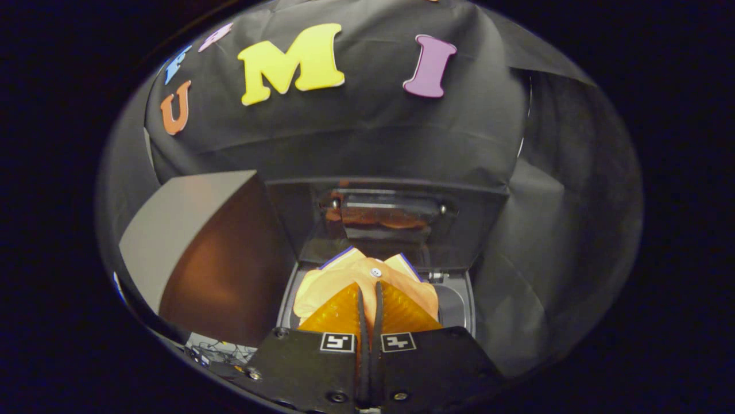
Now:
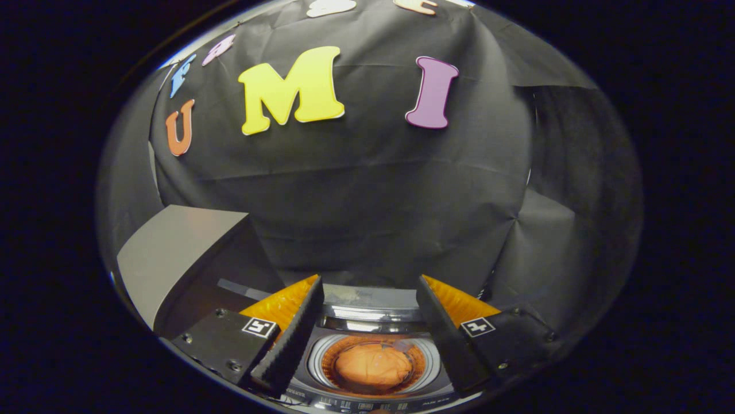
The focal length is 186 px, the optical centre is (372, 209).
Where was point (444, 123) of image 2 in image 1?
[441, 93]
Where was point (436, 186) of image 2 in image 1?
[431, 149]
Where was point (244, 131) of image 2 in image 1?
[244, 101]
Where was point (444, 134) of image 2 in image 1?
[440, 104]
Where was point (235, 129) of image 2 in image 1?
[234, 101]
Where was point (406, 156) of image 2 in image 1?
[403, 120]
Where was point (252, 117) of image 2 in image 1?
[252, 88]
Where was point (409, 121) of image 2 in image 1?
[406, 90]
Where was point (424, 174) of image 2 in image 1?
[420, 138]
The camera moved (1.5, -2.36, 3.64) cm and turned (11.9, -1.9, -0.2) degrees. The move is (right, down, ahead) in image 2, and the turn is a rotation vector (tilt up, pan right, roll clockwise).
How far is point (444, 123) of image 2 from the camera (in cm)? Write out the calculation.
Same point in image 1: (441, 93)
Lens distortion: too large to triangulate
Depth ≈ 48.8 cm
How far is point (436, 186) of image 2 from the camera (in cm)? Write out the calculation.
Same point in image 1: (431, 149)
Lens distortion: too large to triangulate
Depth ≈ 60.6 cm
